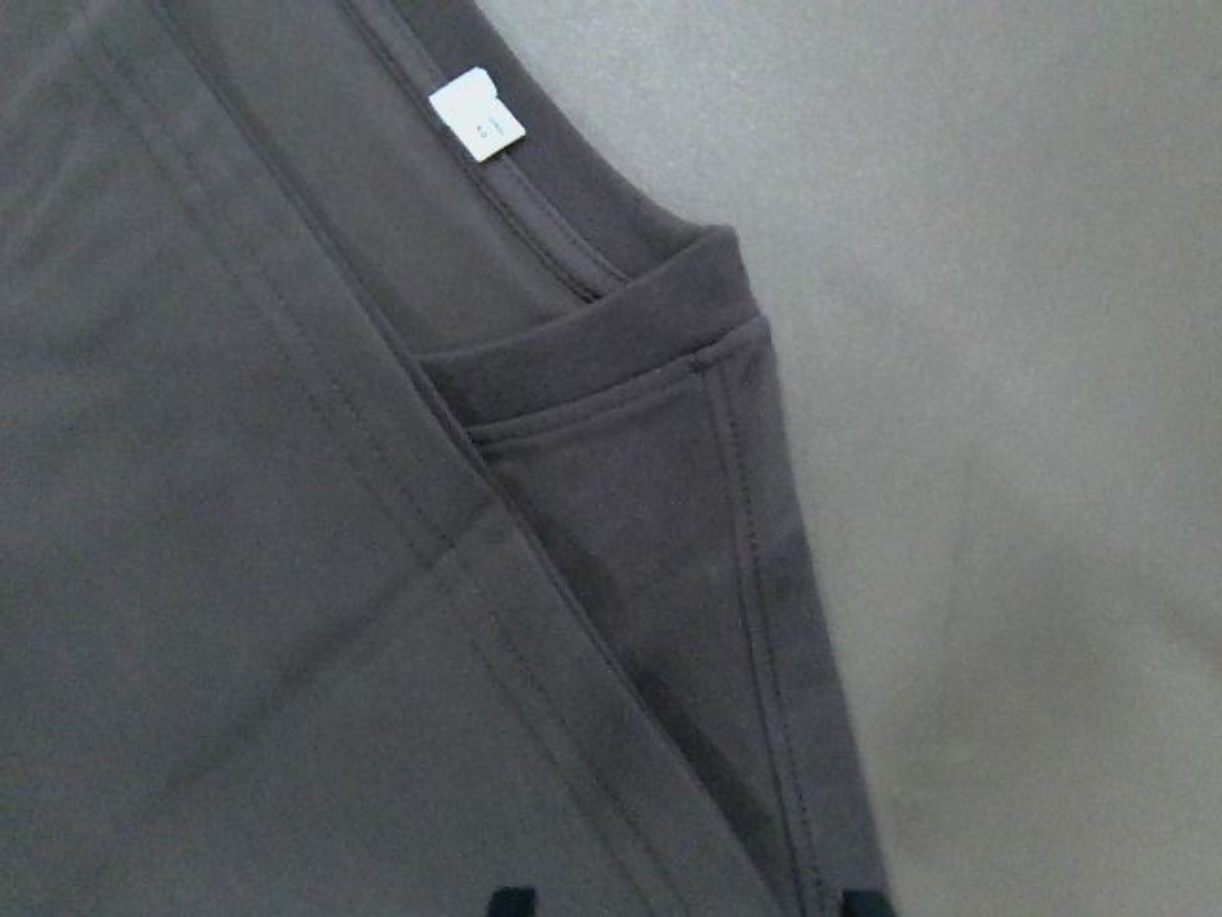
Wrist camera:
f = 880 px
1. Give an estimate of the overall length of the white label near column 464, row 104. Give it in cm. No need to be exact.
Roughly 2cm
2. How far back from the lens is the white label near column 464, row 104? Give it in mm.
Roughly 190mm
